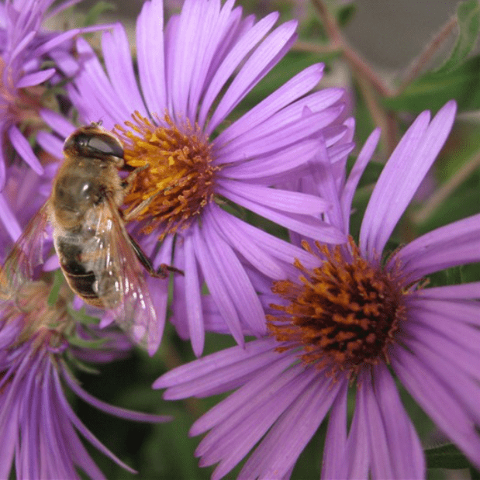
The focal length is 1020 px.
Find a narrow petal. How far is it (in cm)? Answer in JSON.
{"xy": [403, 177], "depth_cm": 7.2}
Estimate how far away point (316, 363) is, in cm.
7.7
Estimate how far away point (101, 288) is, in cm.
7.7
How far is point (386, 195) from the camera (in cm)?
7.3
